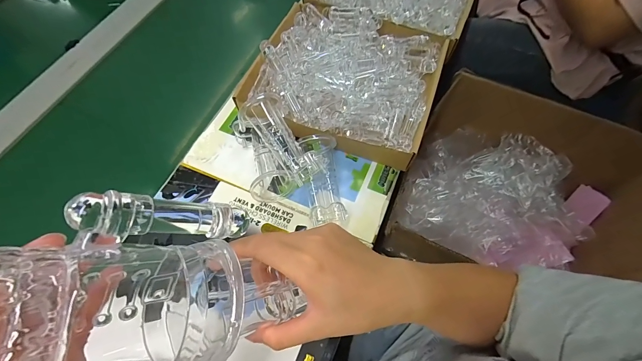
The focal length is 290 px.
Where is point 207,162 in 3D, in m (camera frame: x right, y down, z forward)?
(-0.188, -0.029, 0.485)

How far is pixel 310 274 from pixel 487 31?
82.3 centimetres

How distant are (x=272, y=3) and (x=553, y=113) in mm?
856

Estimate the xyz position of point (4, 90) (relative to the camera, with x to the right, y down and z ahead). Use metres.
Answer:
(-0.841, -0.238, 0.777)

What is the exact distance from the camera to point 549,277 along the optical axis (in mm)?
287

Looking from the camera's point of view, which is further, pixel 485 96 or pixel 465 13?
pixel 485 96

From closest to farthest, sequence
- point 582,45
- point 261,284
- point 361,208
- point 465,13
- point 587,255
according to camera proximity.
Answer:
1. point 261,284
2. point 361,208
3. point 465,13
4. point 582,45
5. point 587,255

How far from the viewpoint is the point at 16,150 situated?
0.544 metres

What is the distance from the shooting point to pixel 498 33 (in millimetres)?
734

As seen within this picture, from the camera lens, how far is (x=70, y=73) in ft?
1.969

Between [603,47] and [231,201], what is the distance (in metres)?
0.863

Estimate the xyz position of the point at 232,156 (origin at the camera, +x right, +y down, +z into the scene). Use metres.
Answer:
(-0.148, -0.040, 0.488)

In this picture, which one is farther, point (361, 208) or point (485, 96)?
point (485, 96)

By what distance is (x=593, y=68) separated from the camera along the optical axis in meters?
0.710

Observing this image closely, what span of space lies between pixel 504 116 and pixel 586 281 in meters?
0.596

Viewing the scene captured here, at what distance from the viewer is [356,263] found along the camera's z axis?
220 millimetres

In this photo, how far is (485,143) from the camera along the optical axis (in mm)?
843

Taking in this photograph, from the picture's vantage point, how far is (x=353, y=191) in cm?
46.0

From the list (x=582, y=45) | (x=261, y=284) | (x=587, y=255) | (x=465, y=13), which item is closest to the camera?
(x=261, y=284)

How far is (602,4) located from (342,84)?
0.561 meters

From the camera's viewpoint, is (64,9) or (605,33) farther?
(64,9)

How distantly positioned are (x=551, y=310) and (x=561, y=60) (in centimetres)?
72.3

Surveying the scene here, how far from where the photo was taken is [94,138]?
0.672 m
